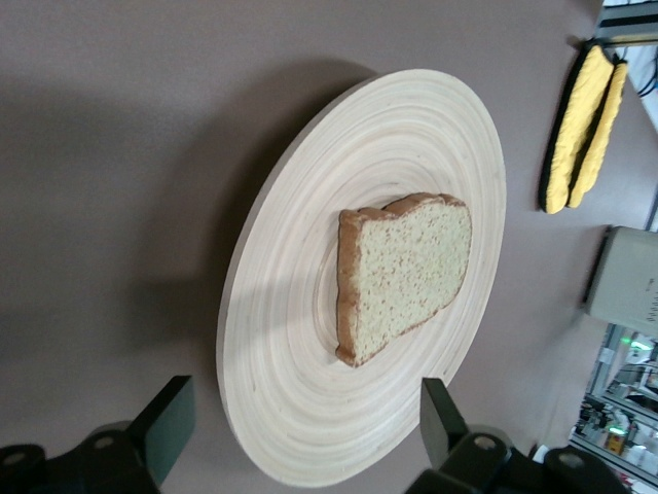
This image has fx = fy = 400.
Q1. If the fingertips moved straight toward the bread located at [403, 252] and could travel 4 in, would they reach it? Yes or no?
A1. no

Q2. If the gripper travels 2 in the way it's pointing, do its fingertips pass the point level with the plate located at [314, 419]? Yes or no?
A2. no

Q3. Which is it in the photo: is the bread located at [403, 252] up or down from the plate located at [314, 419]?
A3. up

